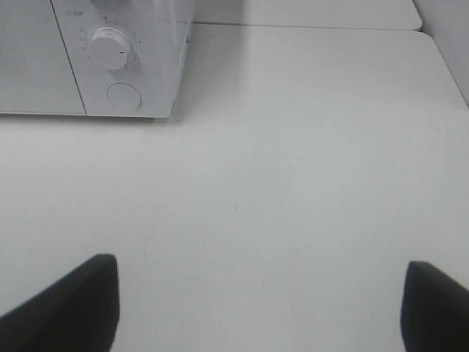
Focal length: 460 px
(1) From the wrist camera's view, which side of the white dial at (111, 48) faces toward the gripper: right or left?
Solution: right
(2) Which sideways error, right or left from the camera's view, does the white dial have when the gripper is the reference?
Solution: left
